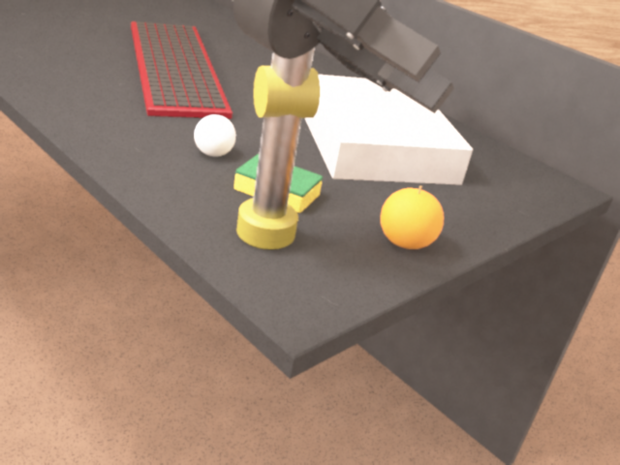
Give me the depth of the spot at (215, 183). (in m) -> 0.908 m
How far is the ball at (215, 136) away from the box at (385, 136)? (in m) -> 0.240 m
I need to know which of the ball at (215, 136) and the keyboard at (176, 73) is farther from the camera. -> The keyboard
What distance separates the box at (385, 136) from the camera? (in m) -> 0.981 m
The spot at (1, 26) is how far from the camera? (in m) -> 1.284 m
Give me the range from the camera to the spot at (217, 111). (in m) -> 1.077 m
